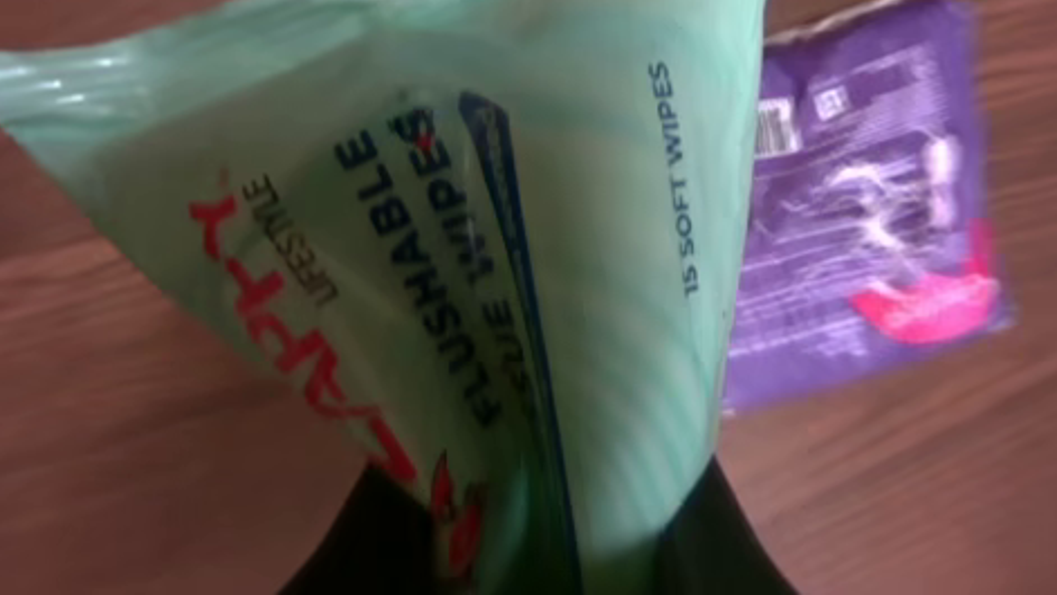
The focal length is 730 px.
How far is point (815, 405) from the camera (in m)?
0.313
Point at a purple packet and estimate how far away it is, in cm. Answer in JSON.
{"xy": [871, 290], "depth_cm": 25.0}
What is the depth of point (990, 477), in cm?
32.7
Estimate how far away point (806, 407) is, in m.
0.313
